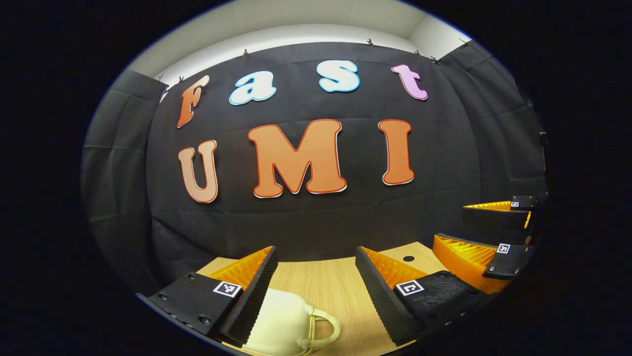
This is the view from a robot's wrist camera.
How far from the point at (290, 96) is the wooden table at (321, 282)?
A. 40 cm
B. 184 cm
C. 85 cm
D. 395 cm

C. 85 cm

distance camera the wooden table at (321, 282)
A. 49 cm
B. 27 cm

A. 49 cm

how far between the point at (347, 257) and the point at (246, 140)
A. 17 cm
B. 27 cm
C. 45 cm
D. 74 cm

D. 74 cm

Of the point at (290, 96) and the point at (347, 257), which has the smaller depth?
A. the point at (290, 96)
B. the point at (347, 257)

A. the point at (290, 96)

Work out how far the point at (337, 247) is from the camera's viewpoint.
A. 259 cm
B. 64 cm
C. 32 cm
D. 129 cm

B. 64 cm

I need to know: is the point at (246, 140) over 100 cm from the camera?
A. Yes
B. No

B. No

If I'm looking through this camera, how far away is the point at (419, 112)?
A. 55 cm
B. 33 cm

A. 55 cm

